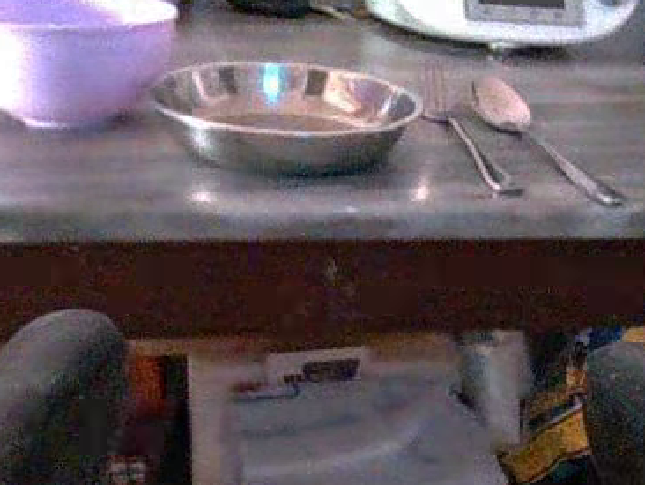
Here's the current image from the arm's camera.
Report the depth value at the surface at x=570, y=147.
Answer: 0.475 m from the camera.
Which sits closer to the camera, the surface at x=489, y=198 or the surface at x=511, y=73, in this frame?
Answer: The surface at x=489, y=198 is nearer the lens.
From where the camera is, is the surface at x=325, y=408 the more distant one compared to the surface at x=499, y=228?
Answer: Yes
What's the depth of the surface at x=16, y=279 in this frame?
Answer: I'd estimate 0.354 m.
